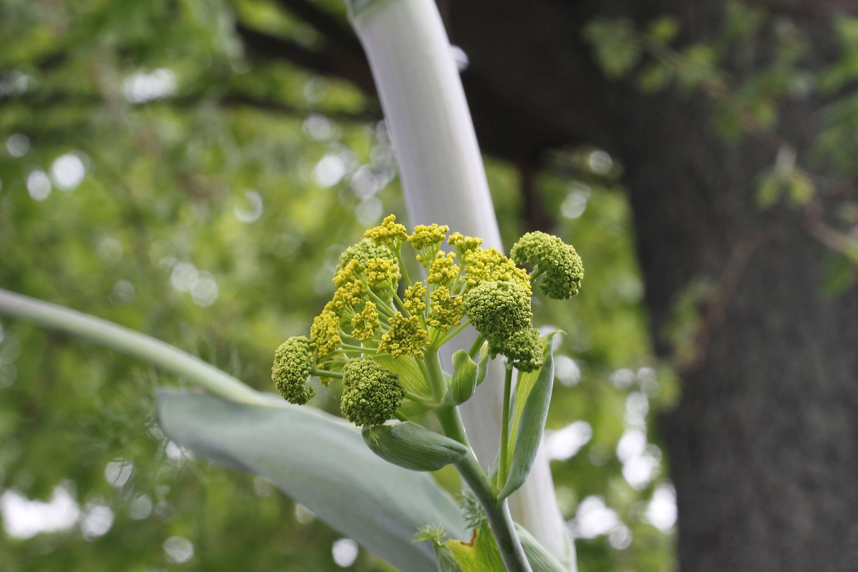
How long is the green leaf at [528, 419] (cm)? 5.3 cm
How long is the green floret at [551, 263] physically (cm)? 2.5 cm
What's the end-to-end length of the plant stalk at [504, 429] (cm)? 4.0 cm
